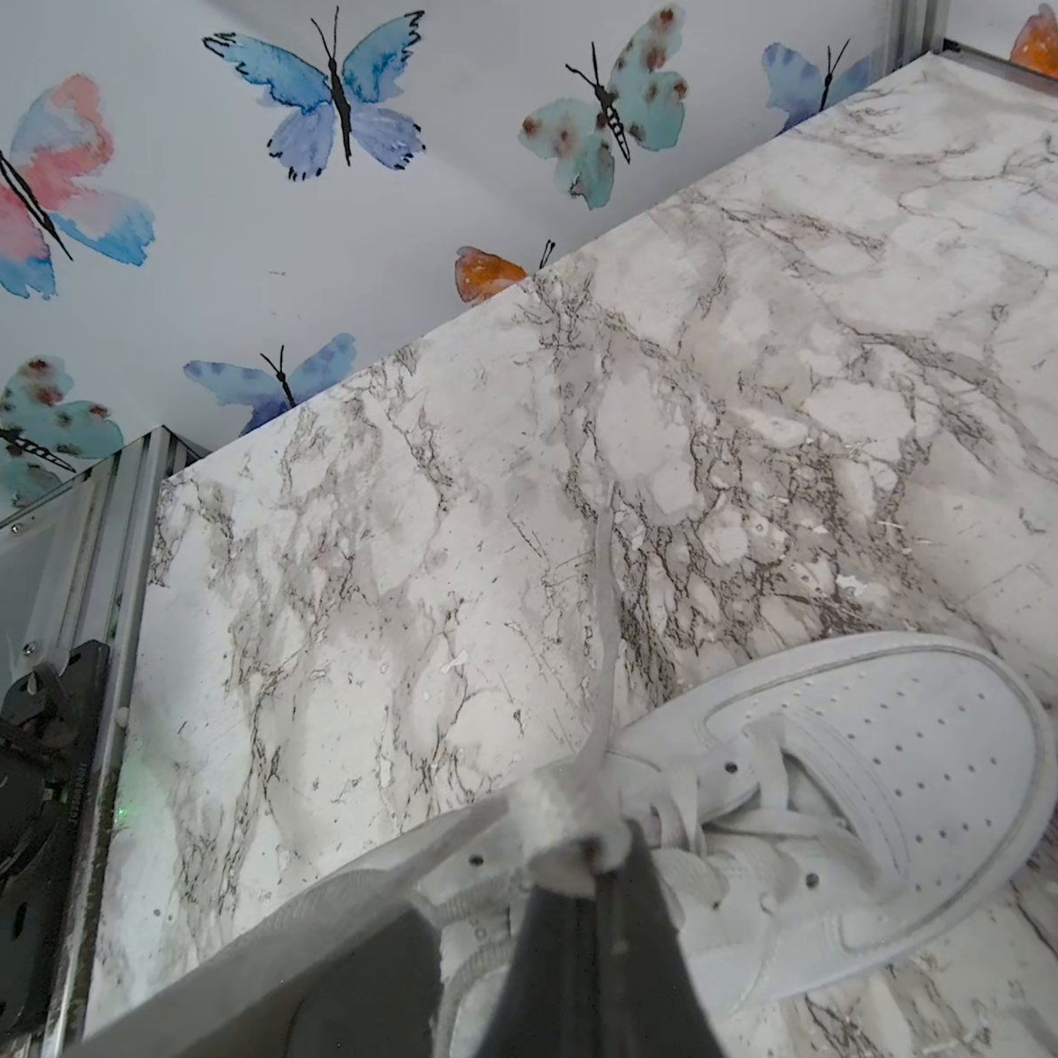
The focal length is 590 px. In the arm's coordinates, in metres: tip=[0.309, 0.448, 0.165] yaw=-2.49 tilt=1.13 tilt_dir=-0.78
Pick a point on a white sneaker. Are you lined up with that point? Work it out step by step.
White sneaker: pixel (874, 777)
Going straight down, the gripper lands at: (700, 945)
Offset right in the image ~ 0.061 m
Offset up in the image ~ 0.033 m
Image right, in the arm's axes = (cos(yaw), sin(yaw)) = (cos(-2.49), sin(-2.49)) = (-0.795, -0.606)
Image up, in the arm's axes = (-sin(yaw), cos(yaw)) = (0.606, -0.795)
Move = offset right * image right + offset up * image up = 0.061 * (-0.795, -0.606) + 0.033 * (0.606, -0.795) = (-0.028, -0.063) m
Goal = tip + move = (0.309, 0.448) + (-0.028, -0.063) = (0.281, 0.385) m
Length of the move = sqrt((-0.028)**2 + (-0.063)**2) = 0.069 m
Lined up (within 0.02 m)? 0.069 >= 0.02, so no
